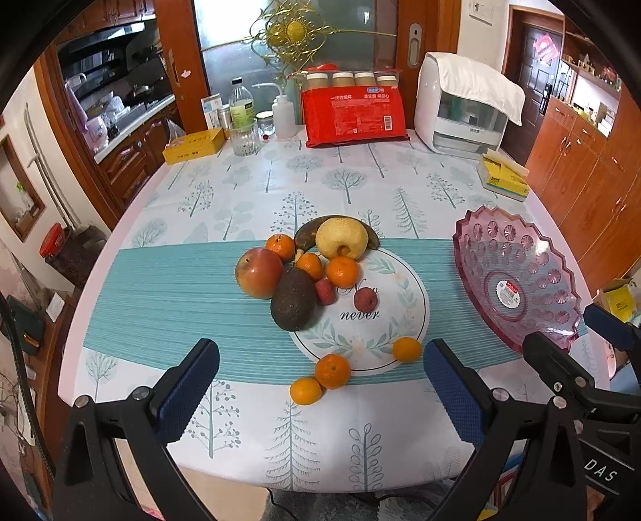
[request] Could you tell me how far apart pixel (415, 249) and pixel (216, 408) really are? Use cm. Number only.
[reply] 37.2
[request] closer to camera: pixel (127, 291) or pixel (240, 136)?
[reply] pixel (127, 291)
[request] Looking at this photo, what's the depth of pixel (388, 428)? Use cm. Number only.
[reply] 23.3
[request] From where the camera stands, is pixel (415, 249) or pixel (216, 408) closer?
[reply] pixel (216, 408)
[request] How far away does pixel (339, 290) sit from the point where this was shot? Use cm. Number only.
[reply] 34.1
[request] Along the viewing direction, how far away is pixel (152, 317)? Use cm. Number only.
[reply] 32.0
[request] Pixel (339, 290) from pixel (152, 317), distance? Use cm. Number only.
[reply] 29.6
